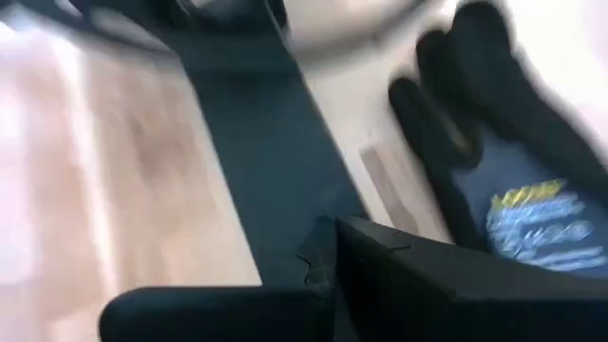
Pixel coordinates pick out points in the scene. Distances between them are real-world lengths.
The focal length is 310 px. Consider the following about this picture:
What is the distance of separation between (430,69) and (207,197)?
148 mm

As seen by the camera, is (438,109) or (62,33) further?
(62,33)

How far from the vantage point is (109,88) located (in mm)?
224

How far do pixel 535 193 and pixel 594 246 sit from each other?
3.1 cm

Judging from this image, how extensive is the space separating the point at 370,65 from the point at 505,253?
123mm

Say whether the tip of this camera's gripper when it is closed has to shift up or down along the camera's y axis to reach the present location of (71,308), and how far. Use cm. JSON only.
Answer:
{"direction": "down", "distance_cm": 6.6}

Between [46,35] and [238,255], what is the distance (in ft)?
0.806

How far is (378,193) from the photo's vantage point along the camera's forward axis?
6.64 inches

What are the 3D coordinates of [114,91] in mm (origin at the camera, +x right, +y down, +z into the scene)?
(-138, -60, 222)

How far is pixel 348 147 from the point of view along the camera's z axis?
17.8 centimetres

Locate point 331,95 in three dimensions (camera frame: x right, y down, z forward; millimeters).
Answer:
(16, -48, 186)

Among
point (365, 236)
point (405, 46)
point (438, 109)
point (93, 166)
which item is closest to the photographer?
point (365, 236)

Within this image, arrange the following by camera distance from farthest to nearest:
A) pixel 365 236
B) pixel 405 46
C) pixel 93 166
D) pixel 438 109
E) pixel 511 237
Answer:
pixel 93 166 > pixel 405 46 > pixel 438 109 > pixel 511 237 > pixel 365 236

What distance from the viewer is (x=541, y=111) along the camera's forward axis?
0.462ft

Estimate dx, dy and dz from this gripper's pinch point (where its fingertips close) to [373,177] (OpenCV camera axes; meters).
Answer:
(0.028, -0.017, 0.062)

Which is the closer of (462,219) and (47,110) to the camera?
(462,219)

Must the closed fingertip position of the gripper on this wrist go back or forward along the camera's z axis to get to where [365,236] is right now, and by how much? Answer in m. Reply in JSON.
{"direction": "back", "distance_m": 0.029}

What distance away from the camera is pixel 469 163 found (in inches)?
5.97

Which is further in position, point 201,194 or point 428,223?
point 201,194

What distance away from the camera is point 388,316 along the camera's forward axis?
0.061 m

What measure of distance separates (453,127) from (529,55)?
0.062 m

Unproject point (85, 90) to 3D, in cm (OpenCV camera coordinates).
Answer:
(-16.3, -6.3, 22.8)

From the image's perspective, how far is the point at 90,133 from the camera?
0.219 metres

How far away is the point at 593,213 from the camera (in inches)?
5.42

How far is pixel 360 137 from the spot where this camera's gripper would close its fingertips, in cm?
8.2

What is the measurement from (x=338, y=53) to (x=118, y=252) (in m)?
0.187

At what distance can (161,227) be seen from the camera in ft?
0.630
